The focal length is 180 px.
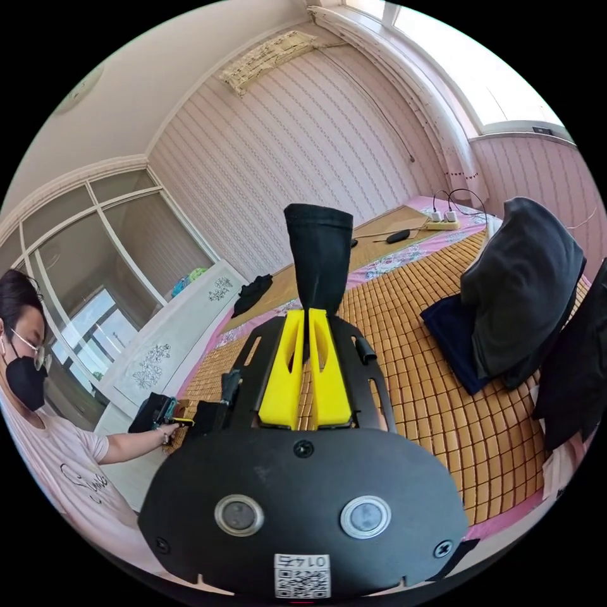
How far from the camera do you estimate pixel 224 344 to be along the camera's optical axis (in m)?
1.312

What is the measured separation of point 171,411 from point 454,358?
4.152 ft

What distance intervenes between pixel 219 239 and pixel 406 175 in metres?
2.172

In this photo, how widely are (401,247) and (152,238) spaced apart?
9.193ft

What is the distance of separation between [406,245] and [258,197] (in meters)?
1.534

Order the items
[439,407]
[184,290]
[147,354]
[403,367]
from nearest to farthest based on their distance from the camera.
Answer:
1. [439,407]
2. [403,367]
3. [147,354]
4. [184,290]

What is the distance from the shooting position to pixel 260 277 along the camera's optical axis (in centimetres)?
198.3

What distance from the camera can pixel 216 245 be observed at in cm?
200.8

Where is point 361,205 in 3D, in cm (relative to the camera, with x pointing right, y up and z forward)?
(57.1, 101.2, 150.0)

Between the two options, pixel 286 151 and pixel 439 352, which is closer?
pixel 439 352

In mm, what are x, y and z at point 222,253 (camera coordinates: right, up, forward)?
(-1014, 713, 2061)

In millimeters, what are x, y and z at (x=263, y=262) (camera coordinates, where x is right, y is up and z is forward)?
(-465, 568, 2059)

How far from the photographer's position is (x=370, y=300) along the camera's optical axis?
2.282 feet

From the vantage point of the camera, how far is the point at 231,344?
121.7 centimetres

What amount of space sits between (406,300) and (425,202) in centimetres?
122.0

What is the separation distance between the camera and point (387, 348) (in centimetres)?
48.0

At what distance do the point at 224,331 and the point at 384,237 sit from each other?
1.543 meters

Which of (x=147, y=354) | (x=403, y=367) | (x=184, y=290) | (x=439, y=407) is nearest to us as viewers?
(x=439, y=407)

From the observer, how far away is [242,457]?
4.1cm

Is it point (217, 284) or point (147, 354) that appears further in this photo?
point (217, 284)

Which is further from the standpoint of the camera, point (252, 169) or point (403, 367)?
point (252, 169)

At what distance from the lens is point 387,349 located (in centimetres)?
47.7

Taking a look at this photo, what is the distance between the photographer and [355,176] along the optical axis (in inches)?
53.16
